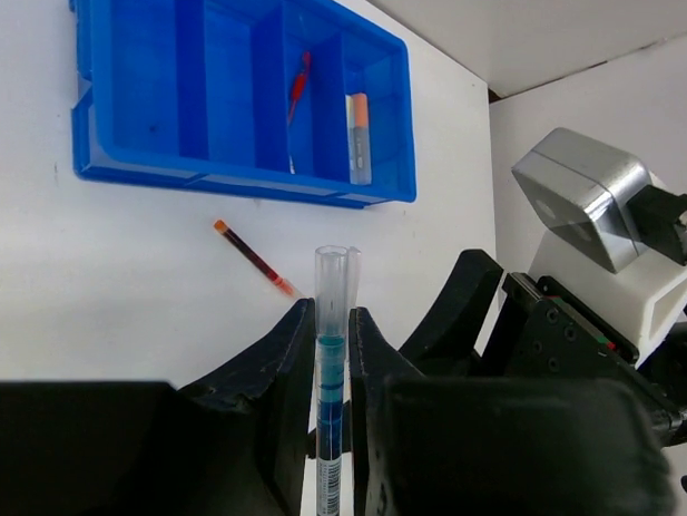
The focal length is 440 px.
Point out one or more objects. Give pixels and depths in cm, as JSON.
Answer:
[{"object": "pen", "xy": [330, 378], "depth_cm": 15.4}]

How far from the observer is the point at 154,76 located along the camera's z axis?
1.283 ft

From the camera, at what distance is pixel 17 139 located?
0.320 m

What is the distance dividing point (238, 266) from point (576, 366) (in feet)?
1.126

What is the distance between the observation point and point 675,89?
692 mm

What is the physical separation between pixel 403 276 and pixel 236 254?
0.899 ft

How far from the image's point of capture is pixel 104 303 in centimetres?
35.2

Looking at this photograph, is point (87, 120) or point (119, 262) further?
point (119, 262)

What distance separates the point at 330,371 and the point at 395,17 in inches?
26.06

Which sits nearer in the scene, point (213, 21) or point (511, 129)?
point (213, 21)

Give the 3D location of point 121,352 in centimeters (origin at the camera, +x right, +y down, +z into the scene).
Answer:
(-18.3, 7.8, 35.9)

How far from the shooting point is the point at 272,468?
0.070 m

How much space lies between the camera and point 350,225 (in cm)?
56.2

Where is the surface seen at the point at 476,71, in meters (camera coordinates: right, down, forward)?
(0.251, -0.352, 0.825)

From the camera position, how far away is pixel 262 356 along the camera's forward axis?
0.311 ft

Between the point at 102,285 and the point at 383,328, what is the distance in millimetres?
354

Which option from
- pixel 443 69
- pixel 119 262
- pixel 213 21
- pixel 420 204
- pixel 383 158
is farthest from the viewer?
pixel 443 69

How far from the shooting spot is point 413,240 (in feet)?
2.154
